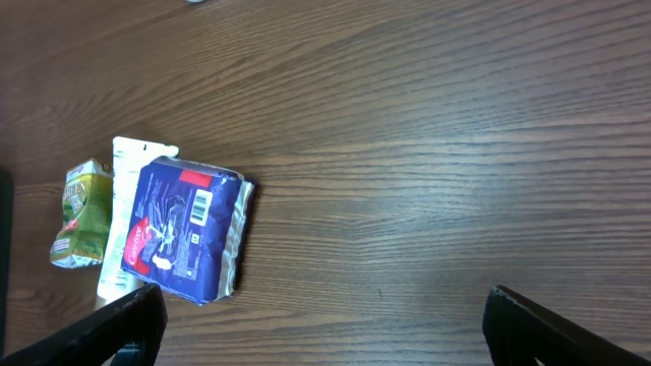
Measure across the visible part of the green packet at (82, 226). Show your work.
Physical span ≈ 13.2 cm
Endpoints: (74, 267), (96, 160)
Span in the image = sqrt((96 - 74)^2 + (267 - 160)^2) = 109 px
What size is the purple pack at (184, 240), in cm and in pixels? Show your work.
Physical span ≈ 13.0 cm
Endpoints: (173, 293), (201, 163)
Span in the image = sqrt((201 - 173)^2 + (293 - 163)^2) = 133 px
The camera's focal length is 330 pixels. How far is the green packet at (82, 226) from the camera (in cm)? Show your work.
Distance from the camera = focal length * physical span / span in the image = 330 * 13.2 / 109 = 40.0 cm
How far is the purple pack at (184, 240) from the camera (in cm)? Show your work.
Distance from the camera = focal length * physical span / span in the image = 330 * 13.0 / 133 = 32.3 cm
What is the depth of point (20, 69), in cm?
56.2
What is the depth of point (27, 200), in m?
0.52
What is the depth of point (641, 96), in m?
0.24
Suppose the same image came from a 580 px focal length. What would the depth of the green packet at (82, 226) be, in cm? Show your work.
Distance from the camera = focal length * physical span / span in the image = 580 * 13.2 / 109 = 70.2 cm
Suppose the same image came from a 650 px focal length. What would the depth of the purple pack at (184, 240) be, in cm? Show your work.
Distance from the camera = focal length * physical span / span in the image = 650 * 13.0 / 133 = 63.5 cm
